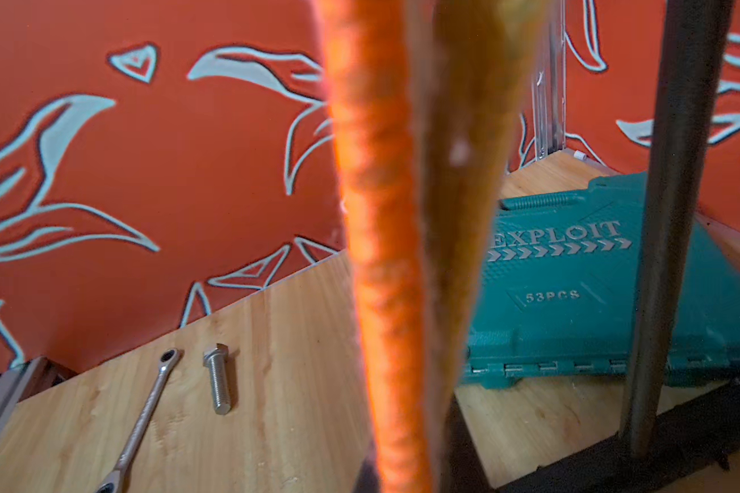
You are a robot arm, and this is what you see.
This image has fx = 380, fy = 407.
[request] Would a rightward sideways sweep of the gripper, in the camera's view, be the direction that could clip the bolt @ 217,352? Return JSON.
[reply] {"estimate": "no"}
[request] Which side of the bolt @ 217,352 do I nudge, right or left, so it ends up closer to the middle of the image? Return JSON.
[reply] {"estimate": "left"}
